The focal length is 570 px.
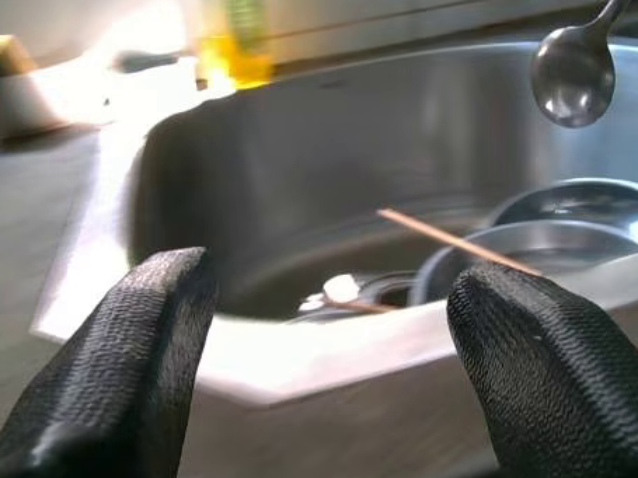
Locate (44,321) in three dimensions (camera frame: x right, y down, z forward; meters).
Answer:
(-0.103, 0.031, 0.211)

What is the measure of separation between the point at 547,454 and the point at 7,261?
0.868 ft

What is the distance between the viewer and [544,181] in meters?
0.579

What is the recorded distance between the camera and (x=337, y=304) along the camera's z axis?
21.97 inches

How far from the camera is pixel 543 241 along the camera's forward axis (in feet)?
1.547

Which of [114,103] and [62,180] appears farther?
[114,103]

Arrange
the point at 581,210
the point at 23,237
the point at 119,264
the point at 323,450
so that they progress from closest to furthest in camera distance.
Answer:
the point at 323,450
the point at 119,264
the point at 23,237
the point at 581,210

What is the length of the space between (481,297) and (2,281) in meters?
0.229

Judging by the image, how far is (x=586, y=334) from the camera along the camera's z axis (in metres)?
0.072

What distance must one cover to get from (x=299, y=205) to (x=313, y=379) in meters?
0.468

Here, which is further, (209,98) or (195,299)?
(209,98)

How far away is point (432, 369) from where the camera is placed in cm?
15.7

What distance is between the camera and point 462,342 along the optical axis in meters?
0.103

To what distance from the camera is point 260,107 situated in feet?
1.902

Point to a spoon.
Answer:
[572, 72]

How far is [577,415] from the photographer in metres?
0.066

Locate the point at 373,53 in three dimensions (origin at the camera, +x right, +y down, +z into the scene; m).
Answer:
(0.060, -0.204, 0.627)

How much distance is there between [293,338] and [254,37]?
44.1 cm
